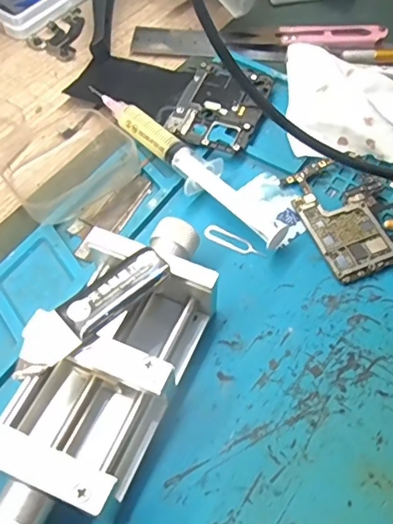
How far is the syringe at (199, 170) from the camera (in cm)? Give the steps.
Endpoints: (90, 86), (282, 242)
Actual span ≈ 12.9 cm
Span in pixels = sqrt((282 - 90)^2 + (242 - 86)^2) = 247 px
Focal length ≈ 520 px
Distance = focal length * actual span / span in pixels = 520 * 12.9 / 247 = 27.2 cm
